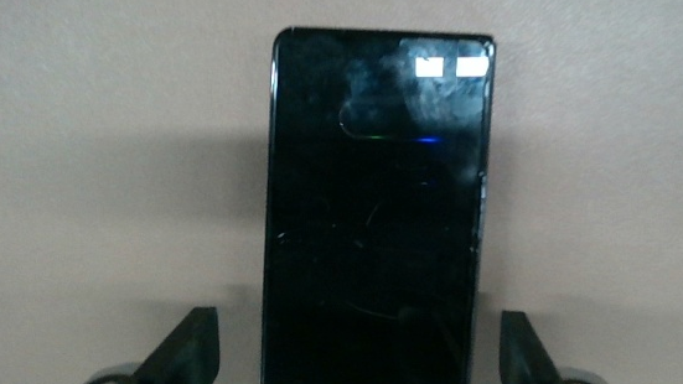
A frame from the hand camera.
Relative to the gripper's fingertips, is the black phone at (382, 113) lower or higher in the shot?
higher
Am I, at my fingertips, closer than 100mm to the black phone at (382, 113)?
yes
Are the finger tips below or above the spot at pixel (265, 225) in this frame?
below
